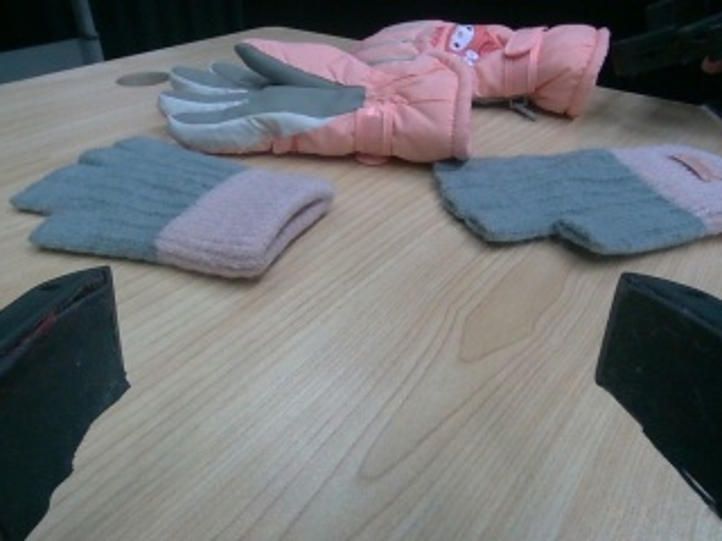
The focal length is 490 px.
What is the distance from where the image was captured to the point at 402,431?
0.490 ft

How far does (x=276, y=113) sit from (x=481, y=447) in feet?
0.698

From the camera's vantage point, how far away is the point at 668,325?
3.15 inches

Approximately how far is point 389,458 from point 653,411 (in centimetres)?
7.7

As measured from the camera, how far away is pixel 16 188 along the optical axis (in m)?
0.257

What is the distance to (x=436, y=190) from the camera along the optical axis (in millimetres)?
279

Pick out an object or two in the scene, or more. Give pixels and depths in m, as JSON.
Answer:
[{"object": "pink padded glove", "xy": [332, 107], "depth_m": 0.286}, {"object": "pink cuff", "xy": [240, 219], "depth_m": 0.212}]

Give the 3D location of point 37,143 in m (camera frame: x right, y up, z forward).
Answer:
(-0.220, 0.087, 0.310)

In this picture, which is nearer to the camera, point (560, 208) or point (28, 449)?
point (28, 449)

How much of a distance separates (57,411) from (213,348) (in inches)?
4.13

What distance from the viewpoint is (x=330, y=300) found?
19.6 centimetres

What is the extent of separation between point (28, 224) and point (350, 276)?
0.542ft

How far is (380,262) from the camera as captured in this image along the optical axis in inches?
8.66

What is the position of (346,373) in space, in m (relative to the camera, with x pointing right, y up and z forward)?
(-0.005, -0.035, 0.167)

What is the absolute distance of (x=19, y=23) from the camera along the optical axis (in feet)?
4.366

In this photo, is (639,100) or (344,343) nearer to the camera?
(344,343)

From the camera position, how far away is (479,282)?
0.212m
